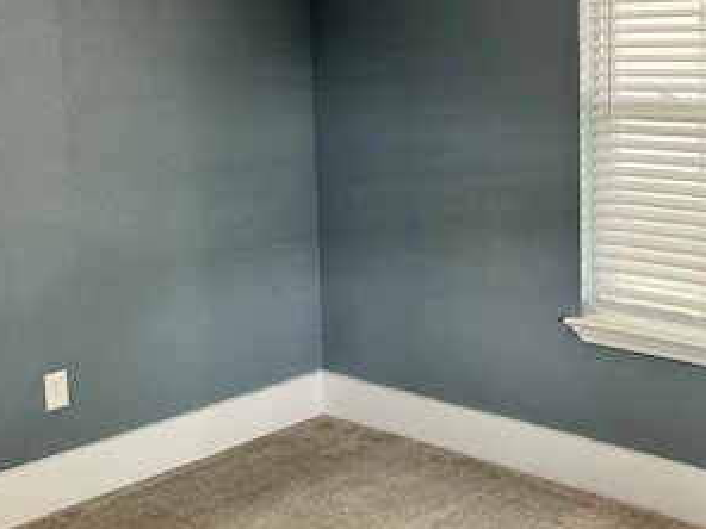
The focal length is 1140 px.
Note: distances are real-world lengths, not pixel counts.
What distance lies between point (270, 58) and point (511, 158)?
1.04 meters

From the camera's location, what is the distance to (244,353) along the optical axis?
434 cm

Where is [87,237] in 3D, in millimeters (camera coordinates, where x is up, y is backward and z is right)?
(95, -3841, -857)

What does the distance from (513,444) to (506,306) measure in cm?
47

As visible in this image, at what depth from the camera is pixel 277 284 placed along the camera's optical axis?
14.5ft

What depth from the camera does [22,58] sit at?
3.60 metres

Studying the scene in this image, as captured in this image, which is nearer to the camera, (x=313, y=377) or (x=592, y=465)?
(x=592, y=465)

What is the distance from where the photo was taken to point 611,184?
3.51 metres

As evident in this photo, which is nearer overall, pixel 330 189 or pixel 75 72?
pixel 75 72

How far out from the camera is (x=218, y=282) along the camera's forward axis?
13.8 ft

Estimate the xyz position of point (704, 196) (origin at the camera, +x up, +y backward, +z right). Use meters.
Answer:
(0.20, -3.25, 1.03)

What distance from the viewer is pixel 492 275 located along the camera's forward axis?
3.90m

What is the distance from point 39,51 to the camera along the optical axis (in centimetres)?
363

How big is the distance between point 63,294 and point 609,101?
185 centimetres

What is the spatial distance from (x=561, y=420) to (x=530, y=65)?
46.4 inches

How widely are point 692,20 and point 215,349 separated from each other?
2075 mm

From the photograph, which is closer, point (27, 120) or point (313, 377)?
point (27, 120)

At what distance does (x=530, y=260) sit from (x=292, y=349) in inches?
45.0

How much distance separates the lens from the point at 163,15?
3.92 metres

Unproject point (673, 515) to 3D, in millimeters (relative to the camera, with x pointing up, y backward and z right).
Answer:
(-773, -3493, 985)

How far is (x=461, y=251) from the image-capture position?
398 centimetres
